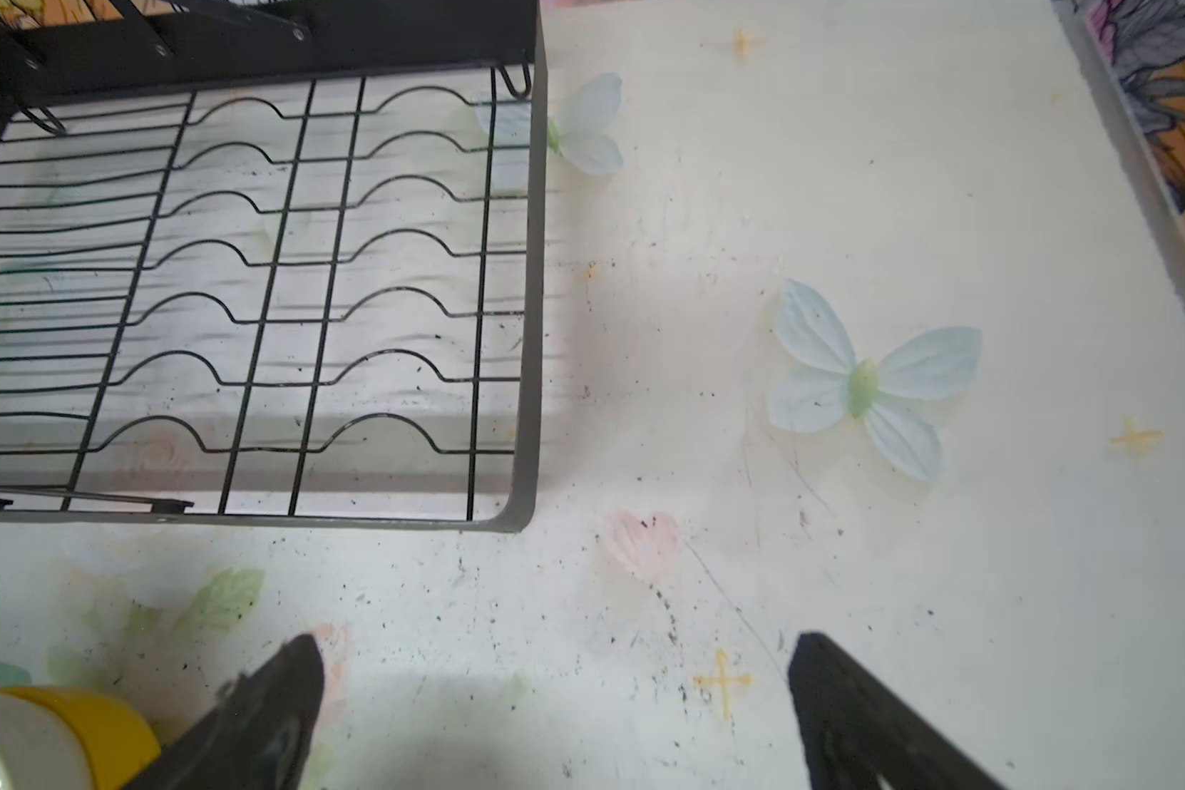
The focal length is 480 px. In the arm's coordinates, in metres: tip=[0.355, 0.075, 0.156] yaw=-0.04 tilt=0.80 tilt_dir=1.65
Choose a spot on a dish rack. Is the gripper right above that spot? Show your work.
Dish rack: at (217, 232)
Going straight down, the gripper lands at: (590, 602)
Error right in the picture: about -0.234 m
Error up in the picture: about 0.206 m
Picture right, in the arm's axes = (cos(yaw), sin(yaw)) = (cos(-0.04), sin(-0.04)) = (0.999, -0.040)
Picture up, in the arm's axes = (-sin(yaw), cos(yaw)) = (0.040, 0.999)
Move = error right * picture right + error up * picture up = -0.234 * (0.999, -0.040) + 0.206 * (0.040, 0.999) = (-0.226, 0.215) m
Goal = tip + move = (0.355, 0.075) + (-0.226, 0.215) = (0.129, 0.290) m
Length of the move = sqrt((-0.226)^2 + 0.215^2) = 0.312 m
Lined up (within 0.02 m)? 0.312 >= 0.02, so no
